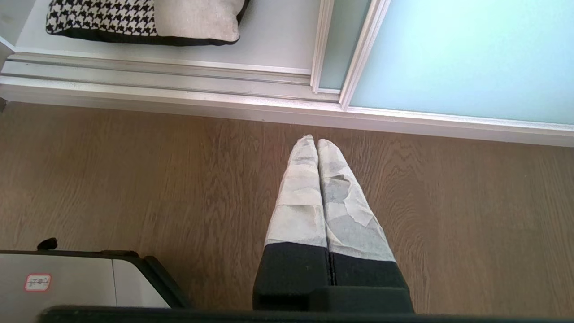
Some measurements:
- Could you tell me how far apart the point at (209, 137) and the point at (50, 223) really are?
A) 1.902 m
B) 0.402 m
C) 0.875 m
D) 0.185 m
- B) 0.402 m
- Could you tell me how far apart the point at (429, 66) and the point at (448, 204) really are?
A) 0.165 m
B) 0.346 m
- B) 0.346 m
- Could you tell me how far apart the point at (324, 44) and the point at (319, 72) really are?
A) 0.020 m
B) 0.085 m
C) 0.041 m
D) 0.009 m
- B) 0.085 m
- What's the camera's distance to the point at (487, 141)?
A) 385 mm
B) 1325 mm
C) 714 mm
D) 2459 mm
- C) 714 mm
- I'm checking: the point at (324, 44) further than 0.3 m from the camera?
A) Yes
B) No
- A) Yes
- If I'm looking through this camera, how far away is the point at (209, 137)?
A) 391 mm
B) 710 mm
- B) 710 mm
